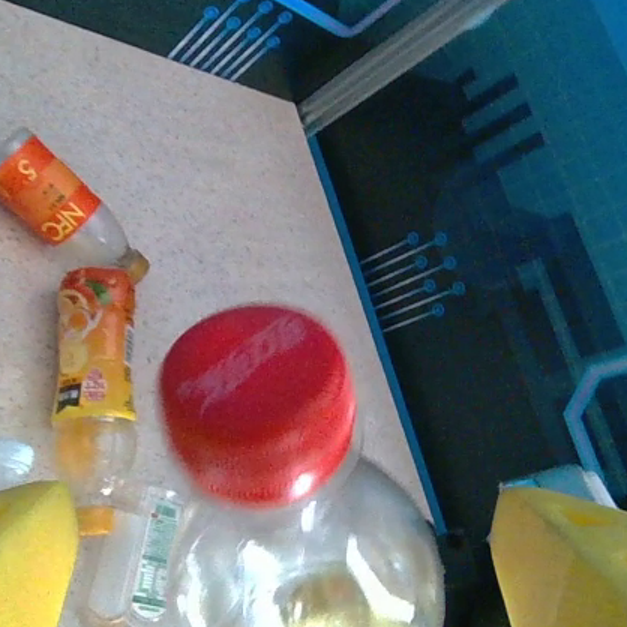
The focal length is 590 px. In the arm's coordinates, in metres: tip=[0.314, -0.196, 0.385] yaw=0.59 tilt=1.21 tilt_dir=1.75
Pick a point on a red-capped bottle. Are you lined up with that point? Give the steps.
Red-capped bottle: pixel (257, 399)
Where the gripper would land, going straight down: left of the picture
Offset right in the picture ≈ -0.016 m (measured parallel to the ground, though from here the point appears right of the landing spot)
Offset up in the picture ≈ 0.013 m
Picture right, in the arm's axes = (cos(yaw), sin(yaw)) = (cos(0.59), sin(0.59)) = (0.831, 0.556)
Picture up, in the arm's axes = (-sin(yaw), cos(yaw)) = (-0.556, 0.831)
Move = offset right × picture right + offset up × picture up = -0.016 × (0.831, 0.556) + 0.013 × (-0.556, 0.831) = (-0.021, 0.002) m
Goal = tip + move = (0.314, -0.196) + (-0.021, 0.002) = (0.293, -0.194) m
Length of the move = √((-0.021)² + 0.002²) = 0.021 m
Lined up (within 0.02 m)? 0.021 ≥ 0.02, so no
